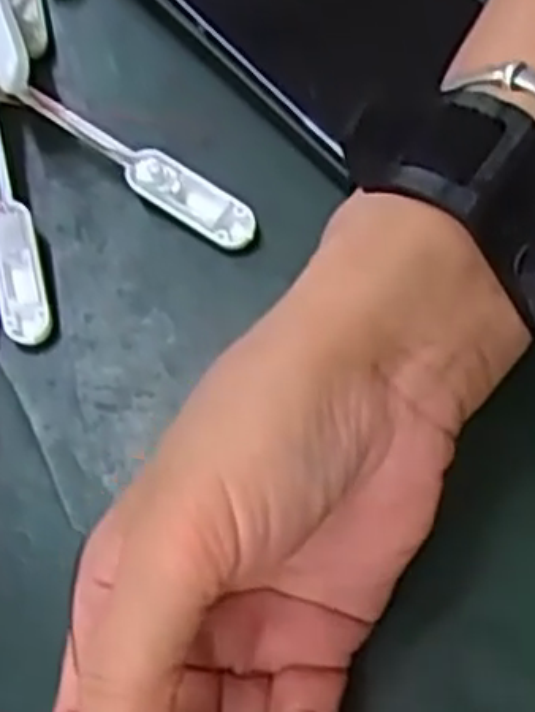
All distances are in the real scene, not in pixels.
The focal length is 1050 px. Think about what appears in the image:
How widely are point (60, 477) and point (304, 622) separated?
0.091 m

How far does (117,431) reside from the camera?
12.33 inches

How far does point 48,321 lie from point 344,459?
130 mm

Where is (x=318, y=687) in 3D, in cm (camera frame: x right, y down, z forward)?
(1.2, 8.2, 25.3)

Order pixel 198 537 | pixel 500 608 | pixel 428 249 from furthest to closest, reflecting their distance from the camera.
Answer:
pixel 500 608, pixel 428 249, pixel 198 537

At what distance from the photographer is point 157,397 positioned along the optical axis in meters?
0.316

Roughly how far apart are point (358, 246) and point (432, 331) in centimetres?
2.6

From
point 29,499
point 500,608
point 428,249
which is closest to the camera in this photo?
point 428,249

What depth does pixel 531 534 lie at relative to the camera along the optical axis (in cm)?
28.1

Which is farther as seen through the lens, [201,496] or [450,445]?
[450,445]

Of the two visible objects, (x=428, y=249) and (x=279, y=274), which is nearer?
(x=428, y=249)

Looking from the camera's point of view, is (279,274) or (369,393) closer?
(369,393)

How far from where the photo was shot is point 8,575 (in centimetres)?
30.2

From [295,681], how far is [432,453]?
0.218ft

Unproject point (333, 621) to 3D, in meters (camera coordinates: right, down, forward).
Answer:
(0.016, 0.067, 0.261)

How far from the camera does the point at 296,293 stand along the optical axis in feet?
0.792

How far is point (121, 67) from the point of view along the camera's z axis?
371mm

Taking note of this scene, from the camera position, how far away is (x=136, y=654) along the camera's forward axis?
21.2cm

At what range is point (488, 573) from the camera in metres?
0.277

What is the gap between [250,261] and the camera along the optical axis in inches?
13.04

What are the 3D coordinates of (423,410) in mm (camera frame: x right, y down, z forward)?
(37, 13, 245)

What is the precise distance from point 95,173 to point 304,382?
0.500 feet

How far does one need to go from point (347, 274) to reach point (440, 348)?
2.8 cm
